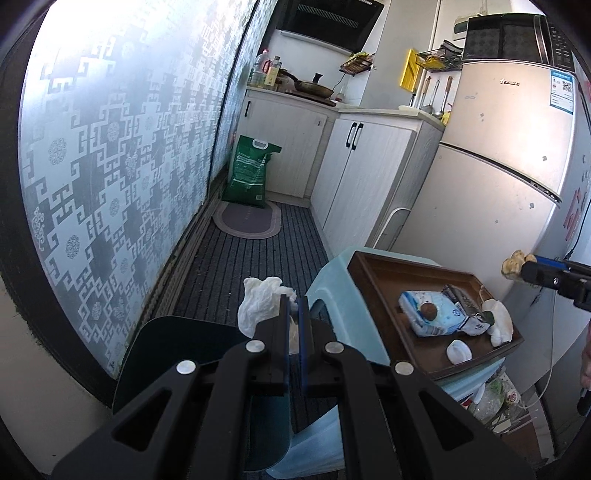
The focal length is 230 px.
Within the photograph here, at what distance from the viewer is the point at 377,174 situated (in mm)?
723

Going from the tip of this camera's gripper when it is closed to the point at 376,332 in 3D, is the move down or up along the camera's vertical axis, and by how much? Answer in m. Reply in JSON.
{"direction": "down", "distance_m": 0.050}

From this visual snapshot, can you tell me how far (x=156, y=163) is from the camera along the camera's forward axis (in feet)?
1.262

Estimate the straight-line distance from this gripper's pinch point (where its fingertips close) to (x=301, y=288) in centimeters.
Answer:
75.9

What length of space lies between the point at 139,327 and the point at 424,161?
88.1cm

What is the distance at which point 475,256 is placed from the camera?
0.368 meters

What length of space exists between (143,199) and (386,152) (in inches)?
28.24

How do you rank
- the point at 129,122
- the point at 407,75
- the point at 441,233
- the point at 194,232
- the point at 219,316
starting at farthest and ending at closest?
the point at 407,75 > the point at 194,232 > the point at 219,316 > the point at 441,233 > the point at 129,122

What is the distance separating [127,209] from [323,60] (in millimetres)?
1862

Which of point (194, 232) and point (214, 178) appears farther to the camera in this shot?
point (214, 178)

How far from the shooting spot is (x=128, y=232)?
329mm

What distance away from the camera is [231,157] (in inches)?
51.71

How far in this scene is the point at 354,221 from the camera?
854 mm

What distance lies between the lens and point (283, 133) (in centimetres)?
129.8

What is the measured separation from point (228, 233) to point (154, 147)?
0.722 meters

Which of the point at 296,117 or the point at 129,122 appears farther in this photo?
the point at 296,117

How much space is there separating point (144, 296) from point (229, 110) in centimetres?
113.8

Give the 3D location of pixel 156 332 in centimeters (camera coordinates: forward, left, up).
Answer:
(28.6, 21.2, -13.6)

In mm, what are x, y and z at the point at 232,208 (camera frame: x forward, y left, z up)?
(1280, 356, 207)

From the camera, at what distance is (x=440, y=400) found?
45 mm

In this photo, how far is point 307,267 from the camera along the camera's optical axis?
1.003m

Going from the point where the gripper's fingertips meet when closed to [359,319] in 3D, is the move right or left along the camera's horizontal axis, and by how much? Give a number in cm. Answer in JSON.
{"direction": "right", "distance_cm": 7.2}

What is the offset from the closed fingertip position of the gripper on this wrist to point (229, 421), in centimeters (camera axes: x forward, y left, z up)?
(-8.8, 1.6, -1.0)

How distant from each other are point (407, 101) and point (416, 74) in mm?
239

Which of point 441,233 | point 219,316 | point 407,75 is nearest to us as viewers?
point 441,233

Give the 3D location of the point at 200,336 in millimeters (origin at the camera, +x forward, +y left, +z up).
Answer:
(323, 150, -149)

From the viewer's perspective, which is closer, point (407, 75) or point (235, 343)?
point (235, 343)
